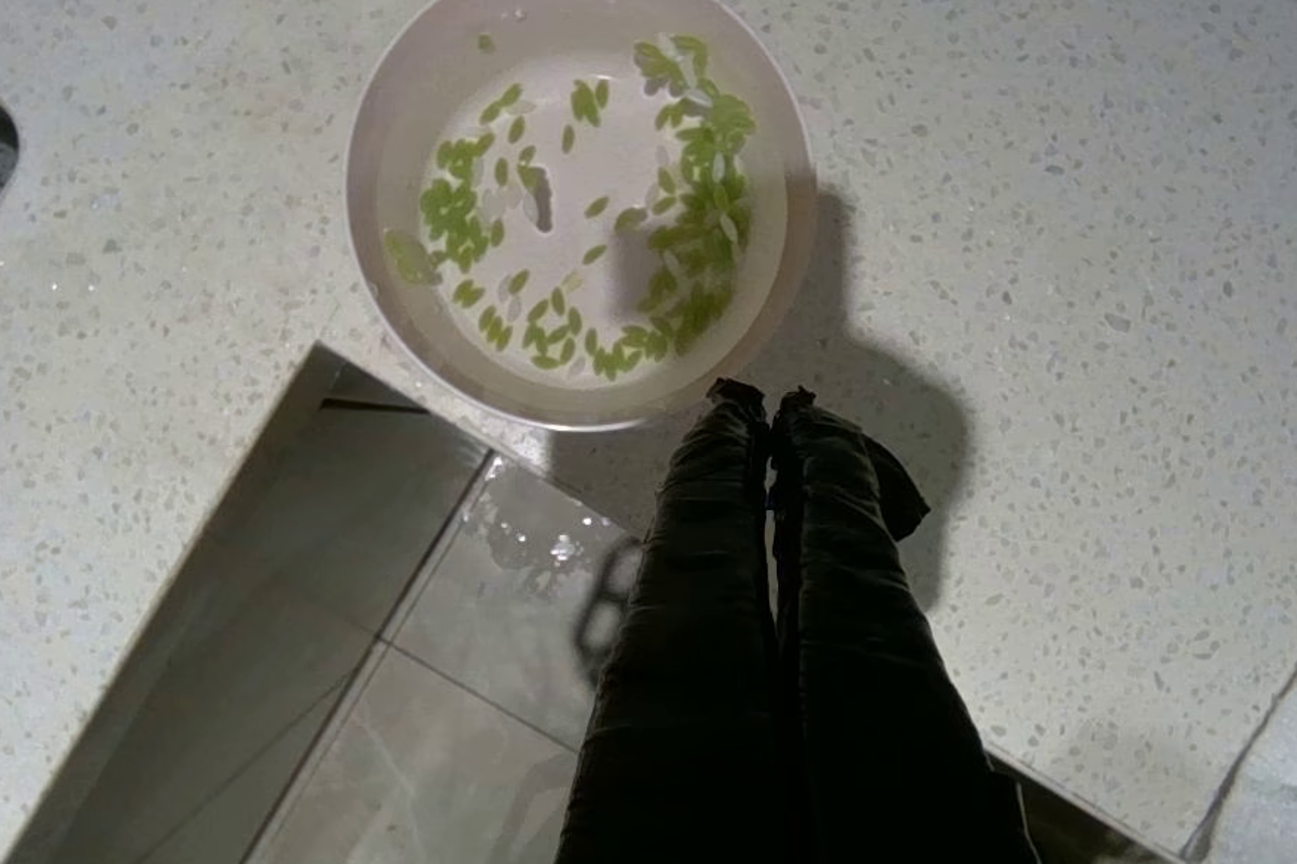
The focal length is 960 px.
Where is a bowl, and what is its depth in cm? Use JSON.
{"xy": [584, 187], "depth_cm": 27.4}
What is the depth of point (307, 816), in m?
1.261
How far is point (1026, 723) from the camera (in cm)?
30.6
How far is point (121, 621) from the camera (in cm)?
28.7
